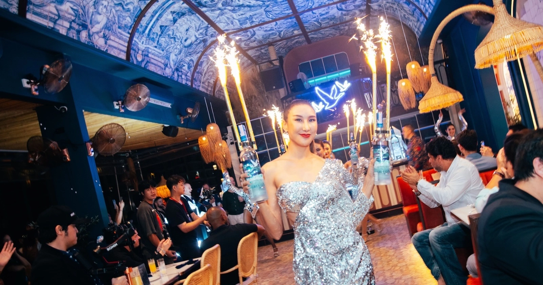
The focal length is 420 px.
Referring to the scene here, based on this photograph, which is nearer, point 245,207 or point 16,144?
point 245,207

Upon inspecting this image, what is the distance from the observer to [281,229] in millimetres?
2133

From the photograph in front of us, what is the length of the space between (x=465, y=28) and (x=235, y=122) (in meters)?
6.97

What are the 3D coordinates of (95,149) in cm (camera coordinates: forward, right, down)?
(566, -238, 10)

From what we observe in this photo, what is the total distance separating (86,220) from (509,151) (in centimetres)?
322

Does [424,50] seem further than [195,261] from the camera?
Yes

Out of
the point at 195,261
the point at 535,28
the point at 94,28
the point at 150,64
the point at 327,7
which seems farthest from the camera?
the point at 327,7

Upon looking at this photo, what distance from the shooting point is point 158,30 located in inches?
276

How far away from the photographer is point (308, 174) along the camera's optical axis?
84.1 inches

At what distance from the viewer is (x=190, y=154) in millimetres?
12852

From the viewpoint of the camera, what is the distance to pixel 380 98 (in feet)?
36.1

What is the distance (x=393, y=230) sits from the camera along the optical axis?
7.00 metres

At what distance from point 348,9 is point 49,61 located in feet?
20.7

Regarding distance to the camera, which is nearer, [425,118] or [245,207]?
[245,207]

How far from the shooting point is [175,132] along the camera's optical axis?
29.7 feet

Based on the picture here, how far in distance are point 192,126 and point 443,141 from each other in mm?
7311

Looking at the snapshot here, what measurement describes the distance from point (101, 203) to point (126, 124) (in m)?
3.15

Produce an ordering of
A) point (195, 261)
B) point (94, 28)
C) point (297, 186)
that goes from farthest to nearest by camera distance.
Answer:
point (94, 28) > point (195, 261) > point (297, 186)

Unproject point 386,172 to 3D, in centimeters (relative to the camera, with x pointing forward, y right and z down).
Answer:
(193, 53, 14)

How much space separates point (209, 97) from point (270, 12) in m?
3.18

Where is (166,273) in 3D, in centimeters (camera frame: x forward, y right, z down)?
(401, -101, 126)

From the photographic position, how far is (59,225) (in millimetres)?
3215

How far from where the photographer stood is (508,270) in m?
1.54
